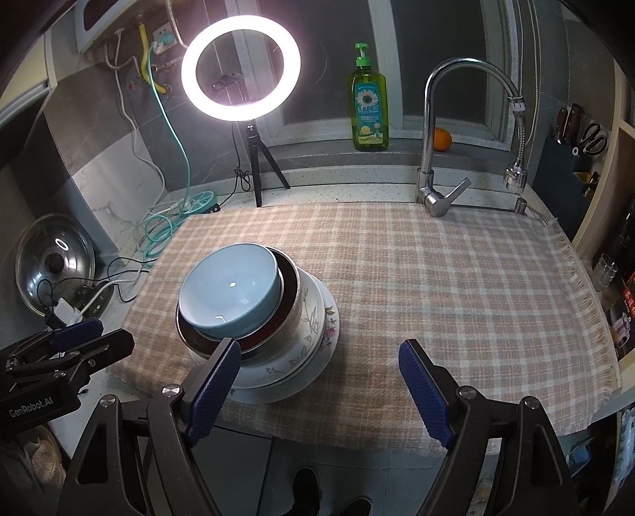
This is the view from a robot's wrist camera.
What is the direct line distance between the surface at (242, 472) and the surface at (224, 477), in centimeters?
10.1
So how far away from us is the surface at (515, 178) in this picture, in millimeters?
326
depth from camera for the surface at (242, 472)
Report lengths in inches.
31.0
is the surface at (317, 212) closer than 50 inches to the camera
Yes
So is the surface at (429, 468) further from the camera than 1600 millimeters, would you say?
No
